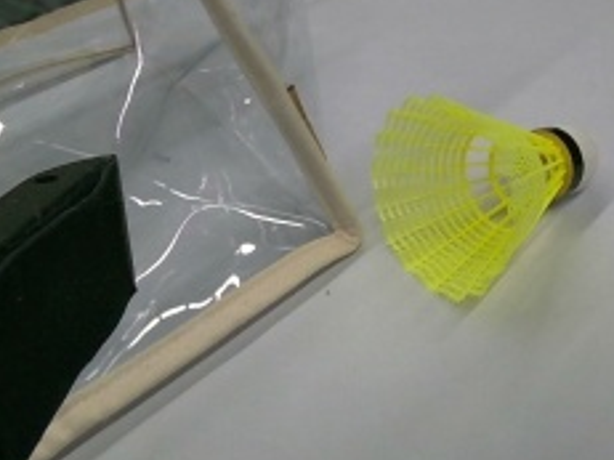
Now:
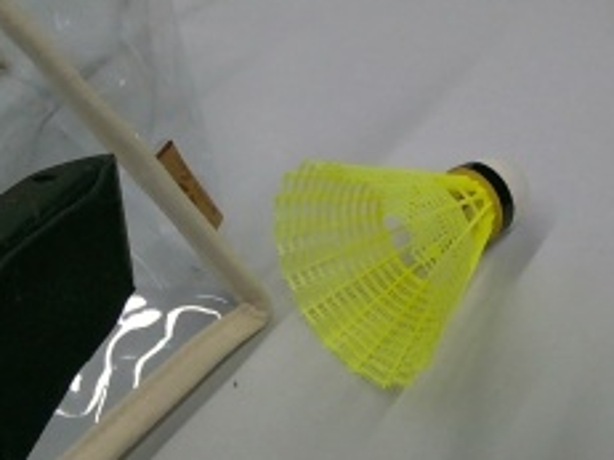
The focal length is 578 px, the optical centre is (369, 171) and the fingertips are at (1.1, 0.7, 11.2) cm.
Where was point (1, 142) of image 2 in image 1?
[132, 102]
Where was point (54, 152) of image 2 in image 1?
[180, 109]
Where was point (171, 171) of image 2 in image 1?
[294, 106]
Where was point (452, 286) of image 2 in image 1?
[525, 220]
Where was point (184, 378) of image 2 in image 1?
[278, 287]
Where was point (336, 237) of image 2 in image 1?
[424, 182]
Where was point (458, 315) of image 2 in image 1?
[526, 256]
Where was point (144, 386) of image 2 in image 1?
[242, 290]
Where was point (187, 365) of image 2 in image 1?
[282, 276]
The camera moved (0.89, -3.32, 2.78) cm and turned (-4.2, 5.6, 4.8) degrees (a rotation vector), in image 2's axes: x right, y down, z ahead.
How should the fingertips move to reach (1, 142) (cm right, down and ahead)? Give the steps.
In image 1: (132, 102)
Lens distortion: small
Without the rotation = (132, 102) rotated by (4.2, -5.6, -4.8) degrees = (53, 78)
Parallax in y = 78 − 142 = -64 px
Pixels from centre = 78 − 171 = -93 px
Depth = (focal length × move down − pixels from centre × move ahead) / parallax = (578 × (-3.32) − (-93) × 2.78) / (-64) = (-1918.96 − (-258.54)) / (-64) = -1660.42 / (-64) = 25.9 cm
Right of the camera ≈ -16.7 cm
Down from the camera ≈ -1.3 cm
From the fingertips = (right, down, depth) − fingertips = (-16.7, -1.3, 25.9) − (1.1, 0.7, 11.2) = (-17.8, -2.0, 14.7) cm
Between the fingers? no
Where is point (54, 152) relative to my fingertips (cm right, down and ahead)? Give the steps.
In image 1: (180, 109)
Lens distortion: small
Without the rotation = (180, 109) rotated by (4.2, -5.6, -4.8) degrees = (106, 82)
Parallax in y = 82 − 152 = -70 px
Pixels from centre = 82 − 171 = -89 px
Depth = (focal length × move down − pixels from centre × move ahead) / parallax = (578 × (-3.32) − (-89) × 2.78) / (-70) = (-1918.96 − (-247.42)) / (-70) = -1671.54 / (-70) = 23.9 cm
Right of the camera = (x − centre x) × depth / focal length = (54 − 369) × 23.9 / 578 = -13.0 cm
Down from the camera = (y − centre y) × depth / focal length = (152 − 171) × 23.9 / 578 = -0.8 cm
From the fingertips = (right, down, depth) − fingertips = (-13.0, -0.8, 23.9) − (1.1, 0.7, 11.2) = (-14.1, -1.5, 12.7) cm
Between the fingers? no
